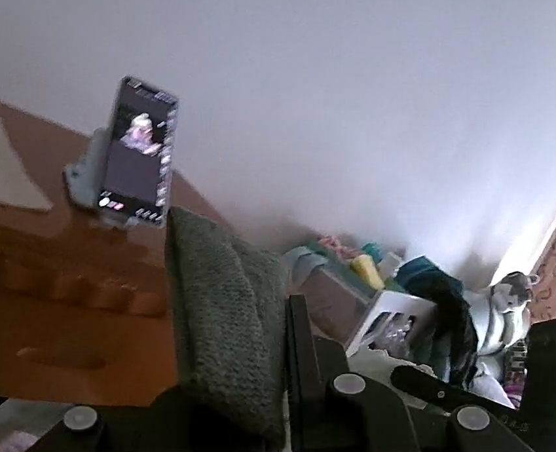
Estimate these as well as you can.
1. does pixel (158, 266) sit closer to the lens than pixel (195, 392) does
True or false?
false
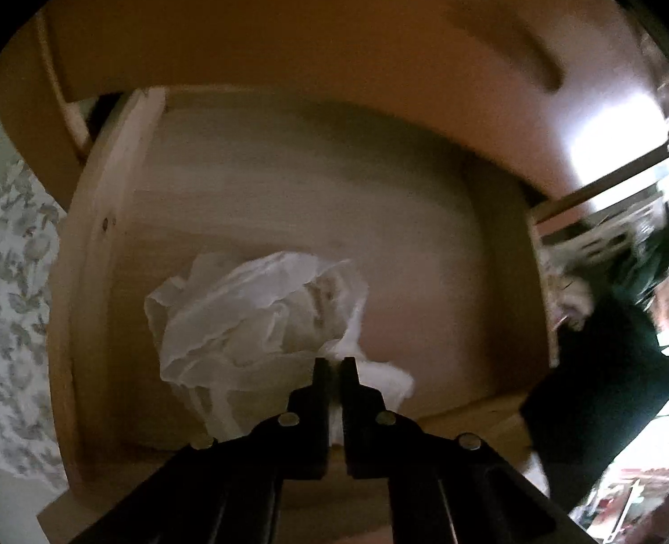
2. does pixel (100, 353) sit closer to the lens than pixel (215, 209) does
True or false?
true
